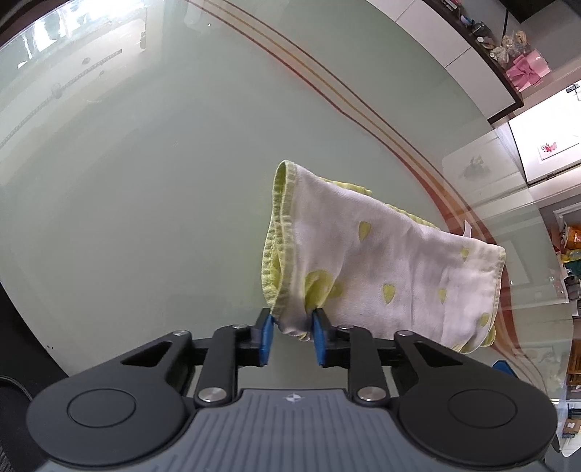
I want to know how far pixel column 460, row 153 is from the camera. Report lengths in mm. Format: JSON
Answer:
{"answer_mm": 295}
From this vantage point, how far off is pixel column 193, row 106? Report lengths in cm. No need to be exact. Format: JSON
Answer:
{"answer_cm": 18}
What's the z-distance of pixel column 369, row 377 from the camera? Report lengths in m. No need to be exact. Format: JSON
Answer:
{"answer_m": 0.06}
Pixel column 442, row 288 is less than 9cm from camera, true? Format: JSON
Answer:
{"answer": false}
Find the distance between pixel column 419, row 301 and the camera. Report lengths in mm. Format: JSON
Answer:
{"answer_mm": 179}
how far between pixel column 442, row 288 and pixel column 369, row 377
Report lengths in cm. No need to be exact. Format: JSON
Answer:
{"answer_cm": 16}
